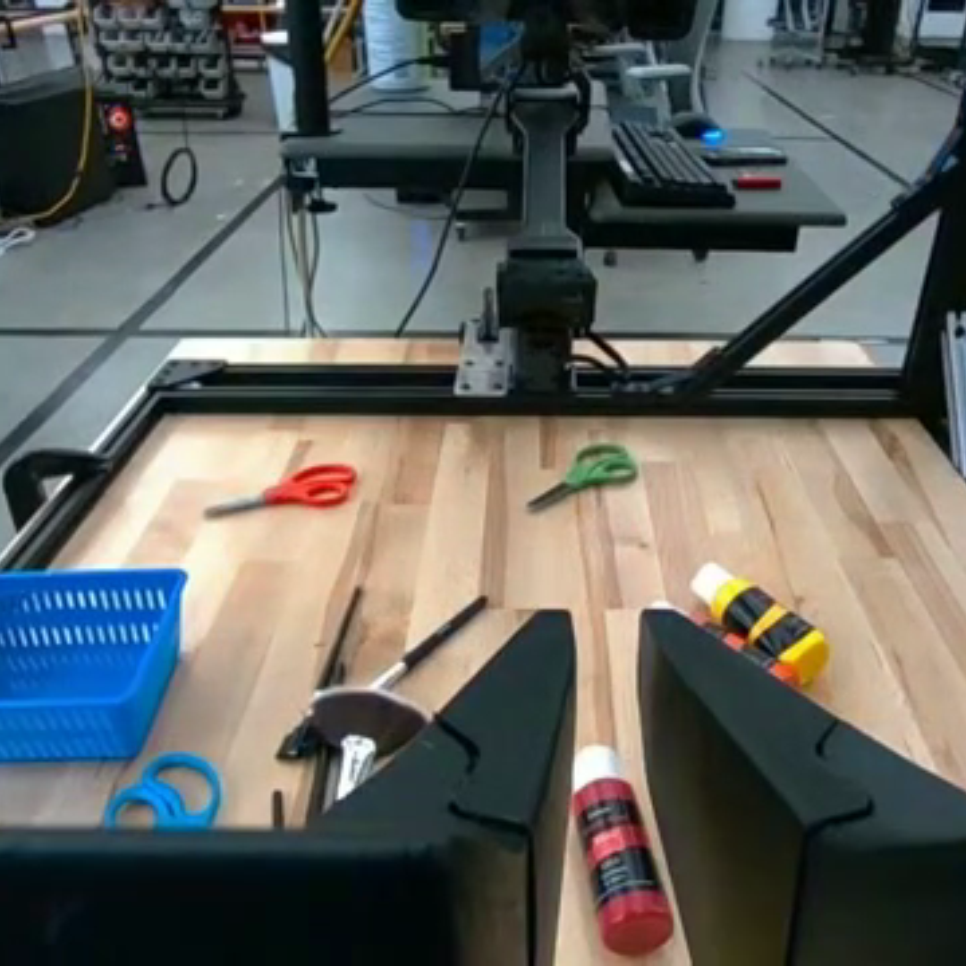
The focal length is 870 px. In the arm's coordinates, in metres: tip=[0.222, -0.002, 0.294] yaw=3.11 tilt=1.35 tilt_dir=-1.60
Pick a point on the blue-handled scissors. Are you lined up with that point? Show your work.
Blue-handled scissors: pixel (151, 795)
Going straight down, the gripper lands: below the image
Offset right in the image ≈ -0.213 m
Offset up in the image ≈ 0.217 m
Image right, in the arm's axes = (cos(yaw), sin(yaw)) = (cos(3.11), sin(3.11)) = (-1.000, 0.032)
Image up, in the arm's axes = (-sin(yaw), cos(yaw)) = (-0.032, -1.000)
Move = offset right · image right + offset up · image up = -0.213 · (-1.000, 0.032) + 0.217 · (-0.032, -1.000) = (0.206, -0.224) m
New position = tip + move = (0.222, -0.002) + (0.206, -0.224) = (0.428, -0.226) m
Distance to move = √(0.206² + (-0.224)²) = 0.304 m
Lined up (within 0.02 m)? 0.304 ≥ 0.02, so no
